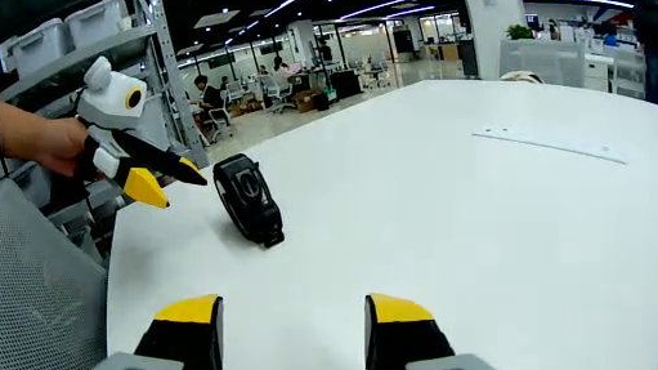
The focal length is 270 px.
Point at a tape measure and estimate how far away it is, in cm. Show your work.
Location: (247, 199)
Edges: (227, 157), (269, 246)
Size in the image = sqrt((269 - 227)^2 + (246 - 157)^2) = 98 px
Physical size: about 10.7 cm
Depth = focal length * physical size / size in the image = 270 * 10.7 / 98 = 29.5 cm
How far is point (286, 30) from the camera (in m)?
5.171
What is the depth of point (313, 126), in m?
0.701
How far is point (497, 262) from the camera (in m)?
0.162
